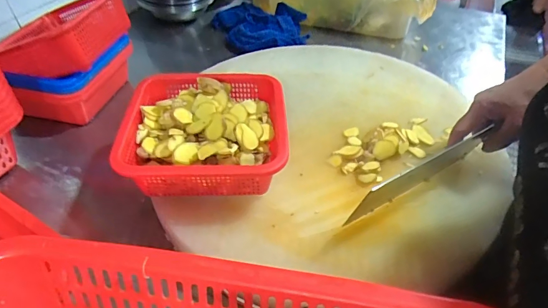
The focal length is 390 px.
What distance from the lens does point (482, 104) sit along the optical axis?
432mm

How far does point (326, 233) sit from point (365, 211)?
0.05m

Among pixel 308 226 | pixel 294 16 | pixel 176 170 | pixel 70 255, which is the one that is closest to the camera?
pixel 70 255

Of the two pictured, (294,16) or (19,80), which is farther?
(294,16)

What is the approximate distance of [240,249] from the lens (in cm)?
40.4

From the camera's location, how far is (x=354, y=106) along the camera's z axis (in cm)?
60.8

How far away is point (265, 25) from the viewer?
0.87m

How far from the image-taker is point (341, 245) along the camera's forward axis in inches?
15.89

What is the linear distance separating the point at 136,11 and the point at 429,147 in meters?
0.67

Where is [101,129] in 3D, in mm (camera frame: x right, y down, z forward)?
(-267, -38, 605)

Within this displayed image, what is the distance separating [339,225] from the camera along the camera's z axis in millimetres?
421

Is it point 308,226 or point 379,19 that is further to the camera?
point 379,19

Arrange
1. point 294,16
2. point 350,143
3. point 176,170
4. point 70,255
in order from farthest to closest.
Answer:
point 294,16 → point 350,143 → point 176,170 → point 70,255

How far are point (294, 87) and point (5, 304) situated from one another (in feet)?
1.50

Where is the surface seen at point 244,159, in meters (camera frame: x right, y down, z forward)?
(-0.033, 0.006, 0.429)

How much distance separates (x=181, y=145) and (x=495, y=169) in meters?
0.37

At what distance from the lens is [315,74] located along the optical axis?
0.67 metres

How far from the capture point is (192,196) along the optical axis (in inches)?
16.99

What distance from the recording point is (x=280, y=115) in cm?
45.5

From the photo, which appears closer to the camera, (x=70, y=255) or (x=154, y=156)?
(x=70, y=255)

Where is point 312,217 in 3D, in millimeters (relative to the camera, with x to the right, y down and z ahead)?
(42, 71, 430)

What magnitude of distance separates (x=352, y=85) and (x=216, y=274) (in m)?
0.45

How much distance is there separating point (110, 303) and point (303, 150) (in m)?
0.29
